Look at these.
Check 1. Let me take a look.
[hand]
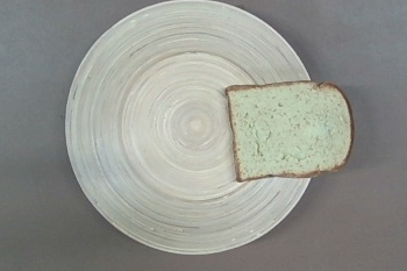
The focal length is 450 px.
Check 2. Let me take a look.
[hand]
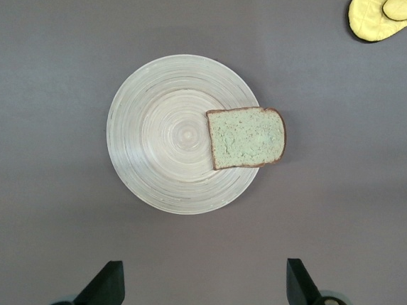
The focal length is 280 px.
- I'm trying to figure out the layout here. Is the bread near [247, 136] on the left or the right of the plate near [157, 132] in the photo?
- right
